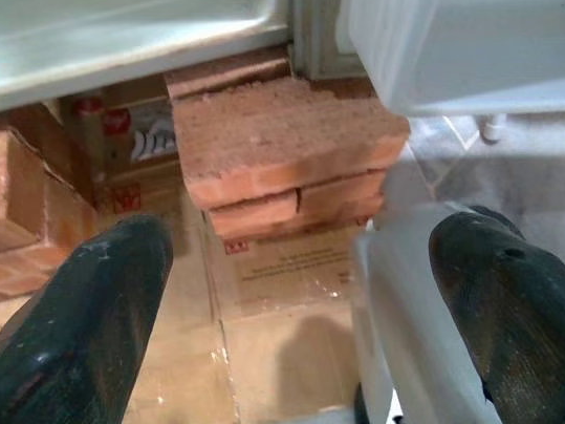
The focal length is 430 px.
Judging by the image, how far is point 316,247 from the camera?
0.538m

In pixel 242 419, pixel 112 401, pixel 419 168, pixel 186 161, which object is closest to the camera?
pixel 112 401

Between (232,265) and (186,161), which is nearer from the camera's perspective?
(186,161)

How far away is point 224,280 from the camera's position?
535mm

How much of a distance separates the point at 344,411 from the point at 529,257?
0.449 meters

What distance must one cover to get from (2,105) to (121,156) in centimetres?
23.0

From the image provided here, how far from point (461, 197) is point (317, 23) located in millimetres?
350

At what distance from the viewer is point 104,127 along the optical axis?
2.055 ft

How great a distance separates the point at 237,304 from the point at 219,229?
115mm

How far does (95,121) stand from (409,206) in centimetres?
46.7

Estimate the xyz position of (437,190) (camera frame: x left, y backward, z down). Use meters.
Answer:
(-0.206, -0.568, -0.028)

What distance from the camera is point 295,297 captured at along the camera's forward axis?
20.46 inches

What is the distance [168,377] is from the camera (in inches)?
19.64

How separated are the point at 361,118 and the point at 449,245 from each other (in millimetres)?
300

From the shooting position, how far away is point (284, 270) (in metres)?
0.532

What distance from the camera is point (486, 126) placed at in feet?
1.967

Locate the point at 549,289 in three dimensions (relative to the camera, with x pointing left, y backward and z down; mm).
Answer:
(-41, -65, 12)

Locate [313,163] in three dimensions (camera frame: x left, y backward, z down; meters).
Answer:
(-0.028, -0.380, -0.043)

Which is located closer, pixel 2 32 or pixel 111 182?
pixel 2 32

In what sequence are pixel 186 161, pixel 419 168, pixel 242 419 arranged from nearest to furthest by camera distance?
pixel 186 161, pixel 242 419, pixel 419 168

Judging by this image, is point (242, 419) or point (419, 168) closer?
point (242, 419)

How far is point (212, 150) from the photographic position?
37.0 cm

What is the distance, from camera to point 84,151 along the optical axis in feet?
1.957
